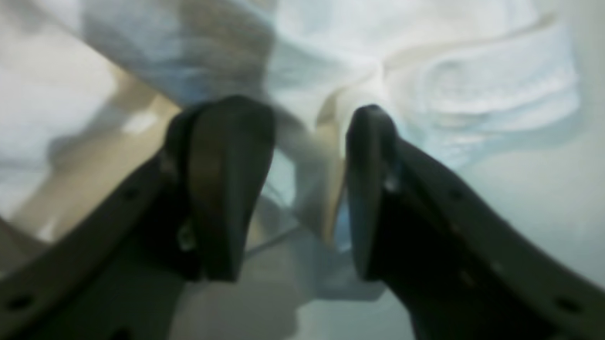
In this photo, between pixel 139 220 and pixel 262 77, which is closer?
pixel 139 220

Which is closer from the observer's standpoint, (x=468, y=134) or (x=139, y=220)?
(x=139, y=220)

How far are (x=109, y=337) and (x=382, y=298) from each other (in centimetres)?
10.6

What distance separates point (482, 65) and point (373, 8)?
3.3 cm

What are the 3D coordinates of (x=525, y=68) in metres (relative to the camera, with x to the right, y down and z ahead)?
(0.061, -0.028, 0.112)

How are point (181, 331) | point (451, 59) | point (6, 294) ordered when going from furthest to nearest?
point (181, 331) → point (451, 59) → point (6, 294)

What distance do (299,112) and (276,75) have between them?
12 mm

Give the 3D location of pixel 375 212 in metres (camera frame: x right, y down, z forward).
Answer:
(0.014, 0.008, 0.082)

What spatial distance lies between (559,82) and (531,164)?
2.7cm

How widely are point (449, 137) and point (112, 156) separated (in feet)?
0.338

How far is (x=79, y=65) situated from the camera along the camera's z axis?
0.126m

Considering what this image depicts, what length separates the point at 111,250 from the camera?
0.223 ft

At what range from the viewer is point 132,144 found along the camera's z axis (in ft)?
0.441

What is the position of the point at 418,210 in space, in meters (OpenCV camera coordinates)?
(0.021, 0.007, 0.075)

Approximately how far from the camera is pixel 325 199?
0.430 ft

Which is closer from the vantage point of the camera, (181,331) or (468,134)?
(468,134)

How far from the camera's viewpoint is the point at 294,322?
0.161m

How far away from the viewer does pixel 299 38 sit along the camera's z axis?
114mm

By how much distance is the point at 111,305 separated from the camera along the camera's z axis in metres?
0.068

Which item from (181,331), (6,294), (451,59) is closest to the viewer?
(6,294)

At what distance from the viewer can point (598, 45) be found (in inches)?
4.36

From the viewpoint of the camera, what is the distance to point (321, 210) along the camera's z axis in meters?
0.134

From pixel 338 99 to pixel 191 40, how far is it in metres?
0.043
